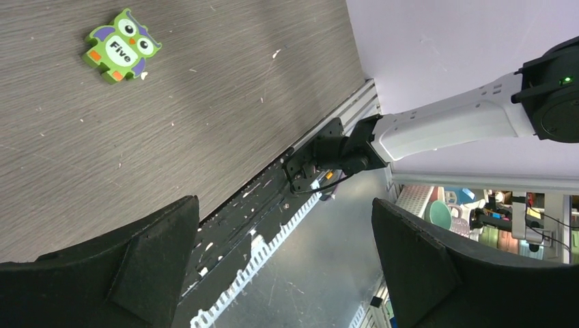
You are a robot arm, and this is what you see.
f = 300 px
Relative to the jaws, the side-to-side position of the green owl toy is seventeen centimetres to the left.
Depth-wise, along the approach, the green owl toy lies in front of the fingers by twenty-one centimetres.
